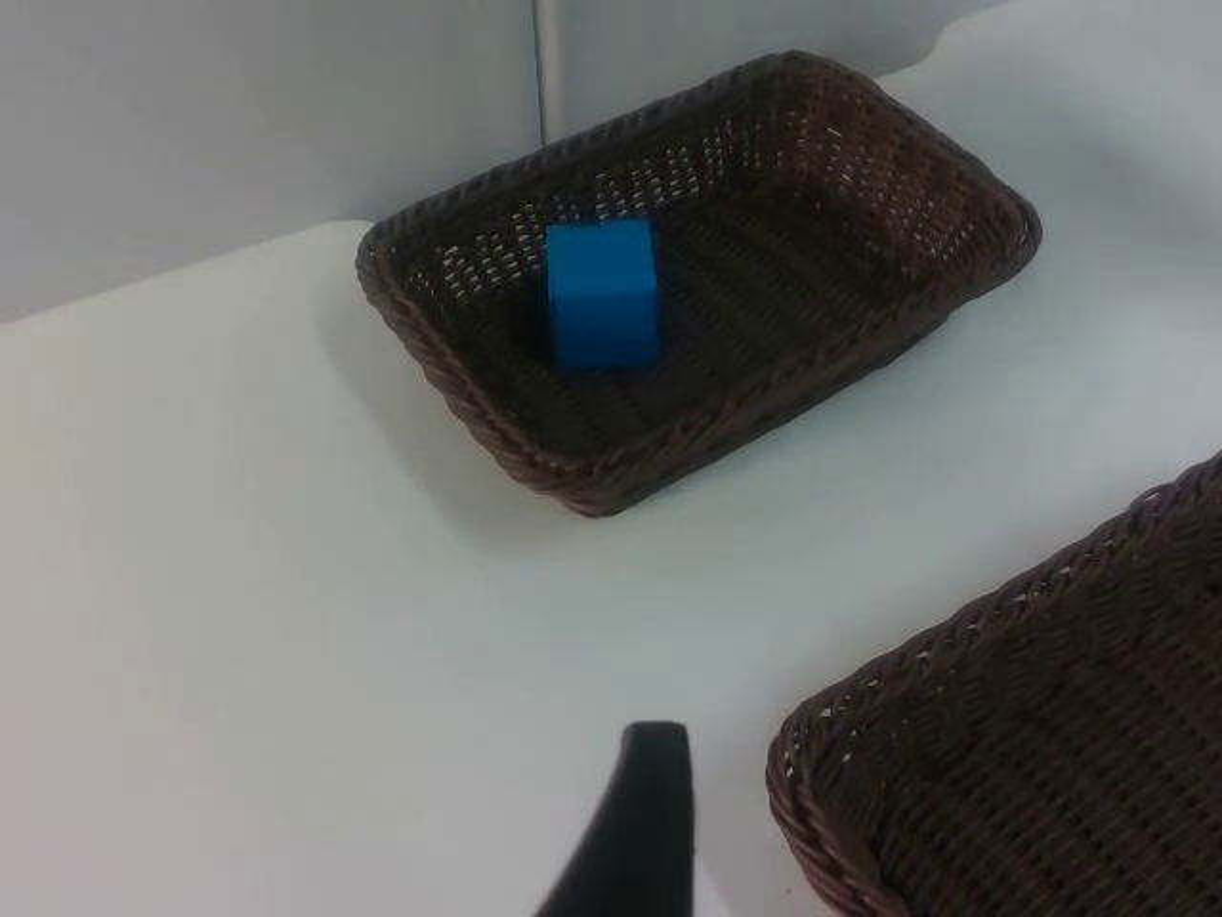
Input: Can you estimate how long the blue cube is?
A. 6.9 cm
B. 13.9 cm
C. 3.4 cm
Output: A
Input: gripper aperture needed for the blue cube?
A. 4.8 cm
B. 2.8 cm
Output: A
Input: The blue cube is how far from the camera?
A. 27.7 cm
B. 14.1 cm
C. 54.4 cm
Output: C
